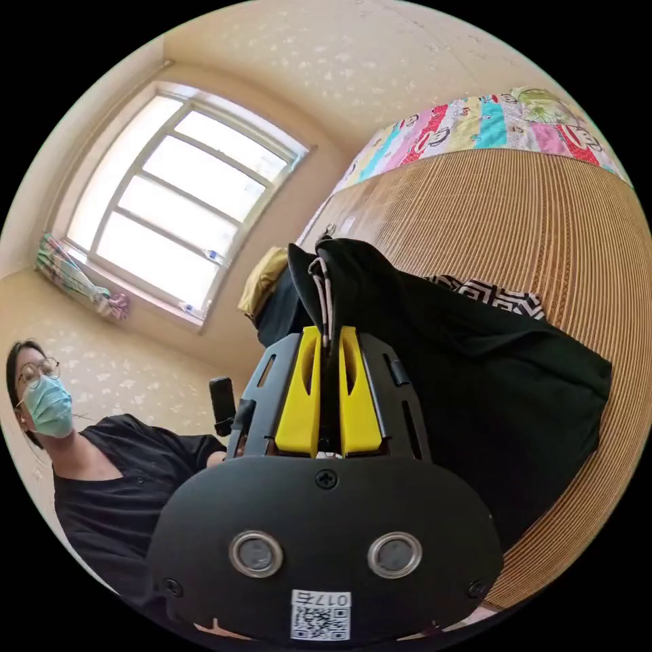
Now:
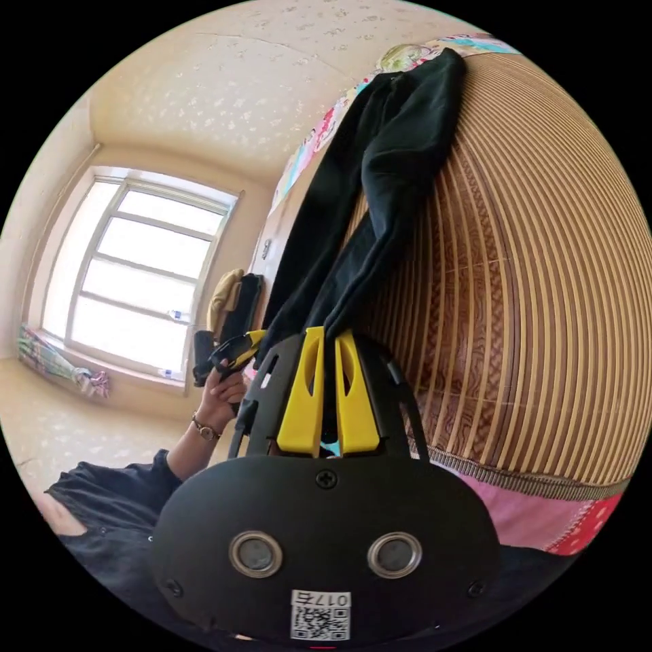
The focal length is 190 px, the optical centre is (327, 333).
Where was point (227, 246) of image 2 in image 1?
[283, 199]
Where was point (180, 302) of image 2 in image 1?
[218, 242]
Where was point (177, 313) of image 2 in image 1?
[213, 253]
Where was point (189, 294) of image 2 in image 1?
[229, 235]
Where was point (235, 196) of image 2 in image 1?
[306, 148]
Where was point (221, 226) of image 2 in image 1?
[282, 175]
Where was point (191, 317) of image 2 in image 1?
[226, 260]
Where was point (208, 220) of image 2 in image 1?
[270, 163]
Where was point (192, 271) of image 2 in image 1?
[238, 212]
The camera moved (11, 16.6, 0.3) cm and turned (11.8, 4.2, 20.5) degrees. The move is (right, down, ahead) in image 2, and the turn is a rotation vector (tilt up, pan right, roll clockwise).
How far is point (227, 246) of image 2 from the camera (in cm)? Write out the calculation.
Same point in image 1: (283, 199)
Lens distortion: too large to triangulate
Estimated depth ≈ 145.9 cm
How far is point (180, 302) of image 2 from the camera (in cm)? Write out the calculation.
Same point in image 1: (218, 242)
Lens distortion: too large to triangulate
Estimated depth ≈ 141.3 cm
